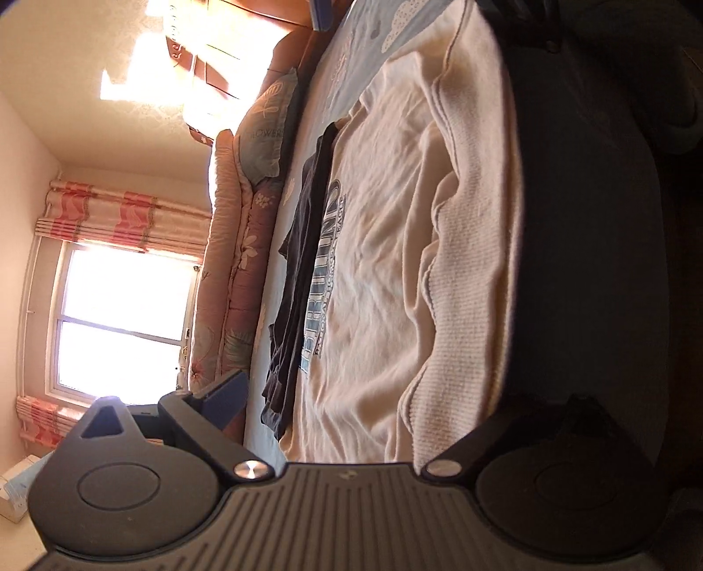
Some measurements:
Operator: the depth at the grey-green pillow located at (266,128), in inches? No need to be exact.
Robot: Maybe 38 inches.
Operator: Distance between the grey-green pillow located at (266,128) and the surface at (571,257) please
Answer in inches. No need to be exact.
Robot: Just about 43 inches.
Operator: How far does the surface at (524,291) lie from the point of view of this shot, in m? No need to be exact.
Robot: Around 0.12 meters.
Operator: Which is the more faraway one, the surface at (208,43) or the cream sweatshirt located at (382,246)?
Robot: Farther: the surface at (208,43)
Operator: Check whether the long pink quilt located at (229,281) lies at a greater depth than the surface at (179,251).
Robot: No
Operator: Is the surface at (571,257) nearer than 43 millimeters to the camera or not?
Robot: No
